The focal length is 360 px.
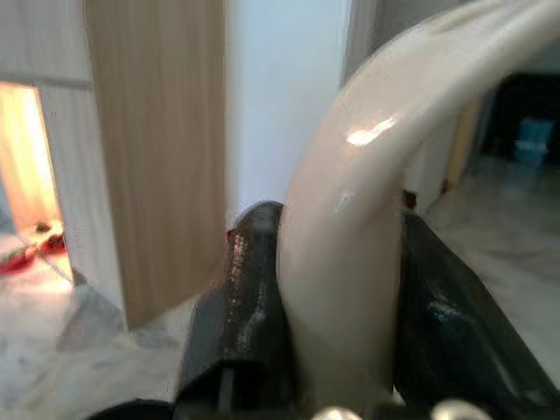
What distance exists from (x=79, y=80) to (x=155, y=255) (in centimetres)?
53.7

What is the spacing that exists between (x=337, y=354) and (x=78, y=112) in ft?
3.479

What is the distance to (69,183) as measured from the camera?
3.521 ft

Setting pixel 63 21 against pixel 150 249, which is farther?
pixel 150 249

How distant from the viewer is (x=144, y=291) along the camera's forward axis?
1.110 m

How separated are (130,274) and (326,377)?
110.5cm

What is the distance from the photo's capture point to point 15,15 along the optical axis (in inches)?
39.08

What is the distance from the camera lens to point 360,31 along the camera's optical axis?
0.925m

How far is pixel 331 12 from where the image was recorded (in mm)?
908

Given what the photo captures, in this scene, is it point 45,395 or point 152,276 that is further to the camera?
point 152,276

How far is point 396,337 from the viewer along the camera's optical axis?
63 millimetres

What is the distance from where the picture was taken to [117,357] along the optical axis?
100.3 cm

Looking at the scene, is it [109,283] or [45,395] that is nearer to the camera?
[45,395]

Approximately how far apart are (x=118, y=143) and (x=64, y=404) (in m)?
0.669

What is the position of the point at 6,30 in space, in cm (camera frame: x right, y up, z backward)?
(-82.6, 53.0, -105.6)

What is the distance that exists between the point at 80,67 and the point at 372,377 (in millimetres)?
1026

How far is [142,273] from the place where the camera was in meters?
1.085

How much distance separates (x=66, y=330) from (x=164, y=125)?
705 millimetres

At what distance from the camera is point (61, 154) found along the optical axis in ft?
3.453

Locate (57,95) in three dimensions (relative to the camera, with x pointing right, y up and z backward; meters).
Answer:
(-0.624, 0.308, -0.971)

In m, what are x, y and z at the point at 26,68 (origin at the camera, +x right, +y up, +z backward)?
(-0.760, 0.411, -1.042)
